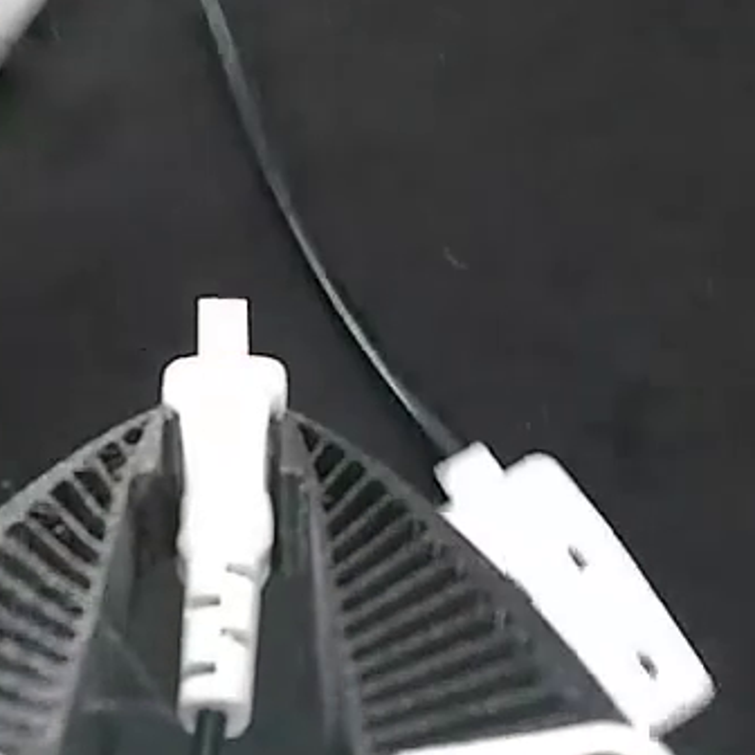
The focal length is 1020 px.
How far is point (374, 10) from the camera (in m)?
0.234
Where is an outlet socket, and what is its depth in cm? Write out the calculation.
Pixel: (578, 587)
Edges: (466, 450), (699, 709)
Apparent size = √((699 - 466)² + (709 - 450)²) = 348 px
True size ≈ 6.5 cm
Distance from the camera = focal length · true size / apparent size = 1020 · 6.5 / 348 = 19.1 cm
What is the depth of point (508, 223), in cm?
22.2
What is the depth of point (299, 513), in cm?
11.3
